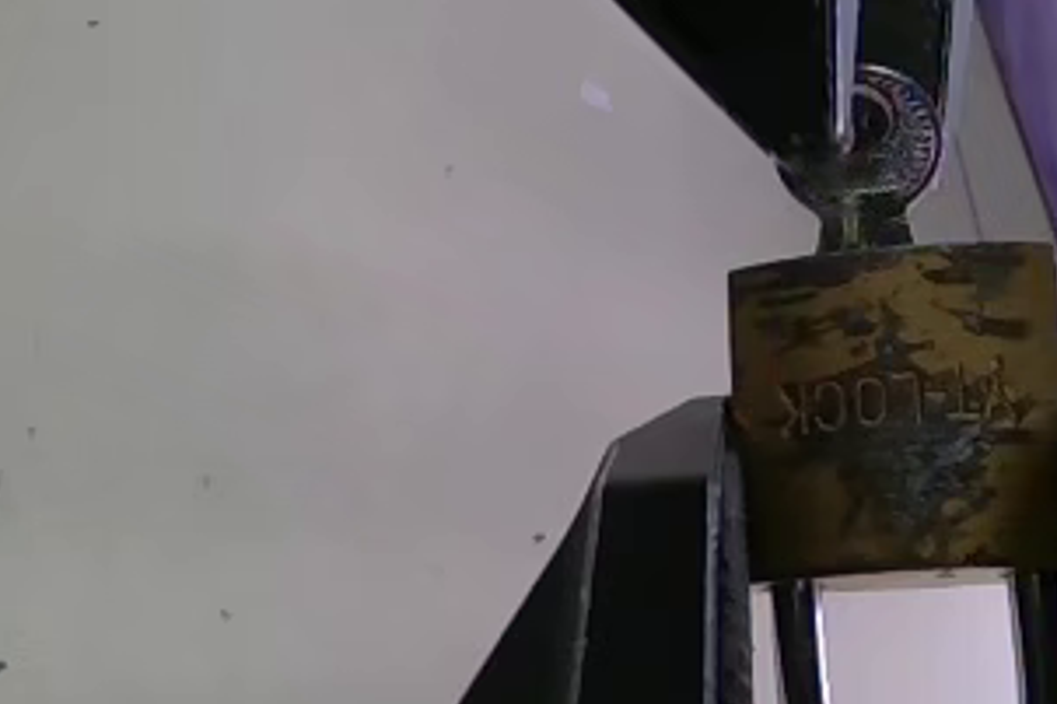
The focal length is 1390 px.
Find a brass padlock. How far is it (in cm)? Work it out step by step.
Pixel: (901, 376)
Edge pixels: (893, 250), (906, 569)
Apparent size = sqrt((906 - 893)^2 + (569 - 250)^2) = 319 px
True size: about 2.2 cm
Distance = focal length * true size / apparent size = 1390 * 2.2 / 319 = 9.6 cm
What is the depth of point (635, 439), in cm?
9.0
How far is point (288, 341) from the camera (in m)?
0.192
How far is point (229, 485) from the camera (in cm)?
17.9
